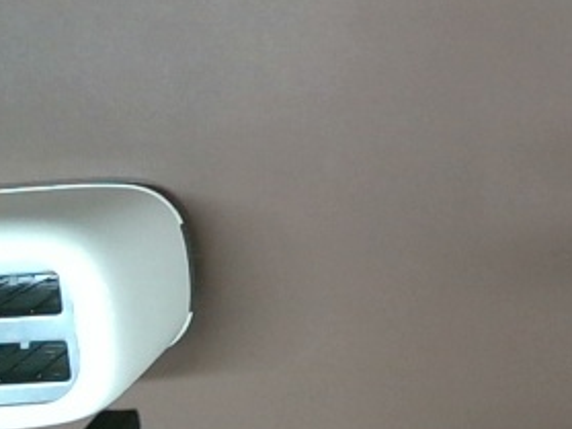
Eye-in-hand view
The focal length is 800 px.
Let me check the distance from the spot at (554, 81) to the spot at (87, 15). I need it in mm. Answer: Best guess: 357 millimetres.
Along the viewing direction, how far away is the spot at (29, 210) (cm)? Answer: Depth: 56.2 centimetres.
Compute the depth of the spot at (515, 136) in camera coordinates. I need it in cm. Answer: 58.9 centimetres from the camera.
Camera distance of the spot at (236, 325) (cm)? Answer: Maybe 64.5 centimetres.
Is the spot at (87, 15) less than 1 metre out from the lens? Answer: yes
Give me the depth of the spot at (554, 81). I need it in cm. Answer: Approximately 57.7 centimetres.
